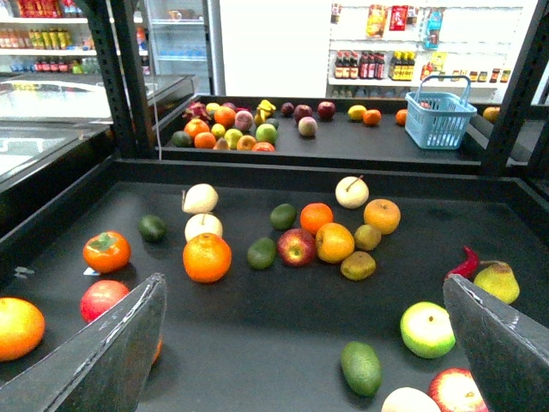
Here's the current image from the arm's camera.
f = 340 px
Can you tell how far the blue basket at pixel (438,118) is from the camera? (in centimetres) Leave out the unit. 122.9
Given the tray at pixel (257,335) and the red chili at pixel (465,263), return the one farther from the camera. red chili
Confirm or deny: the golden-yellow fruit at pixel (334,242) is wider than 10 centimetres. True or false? false
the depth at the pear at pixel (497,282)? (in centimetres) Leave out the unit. 61.4
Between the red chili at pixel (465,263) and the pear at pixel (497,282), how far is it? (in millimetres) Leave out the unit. 106
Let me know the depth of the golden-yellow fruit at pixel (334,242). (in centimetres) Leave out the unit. 71.4
